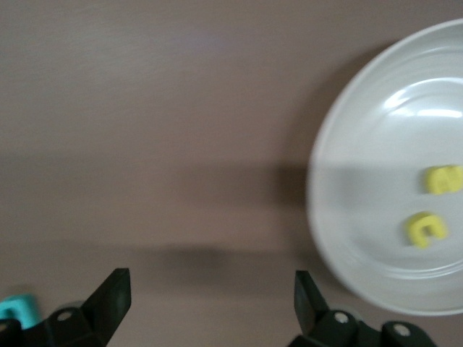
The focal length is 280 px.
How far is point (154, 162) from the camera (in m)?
0.201
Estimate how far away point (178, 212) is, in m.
0.208
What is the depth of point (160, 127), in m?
0.196
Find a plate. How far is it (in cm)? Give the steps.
Position in the image: (389, 141)
Edge pixels: (385, 50), (385, 307)
Size in pixels = 307 - 50 = 257 px
Actual size: about 17.6 cm
Distance from the camera = focal length * actual size / size in pixels = 280 * 17.6 / 257 = 19.2 cm
